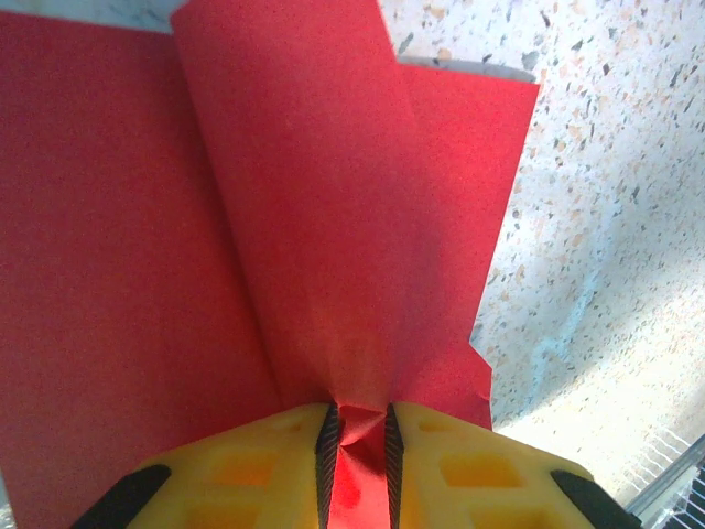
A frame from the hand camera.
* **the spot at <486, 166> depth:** 8.8 centimeters
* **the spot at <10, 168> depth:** 4.9 centimeters
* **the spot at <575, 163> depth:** 10.4 centimeters
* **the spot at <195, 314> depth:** 6.9 centimeters
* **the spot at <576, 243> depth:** 12.2 centimeters
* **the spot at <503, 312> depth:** 11.5 centimeters
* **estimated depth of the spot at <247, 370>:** 7.8 centimeters
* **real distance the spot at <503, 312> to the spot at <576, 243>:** 3.1 centimeters
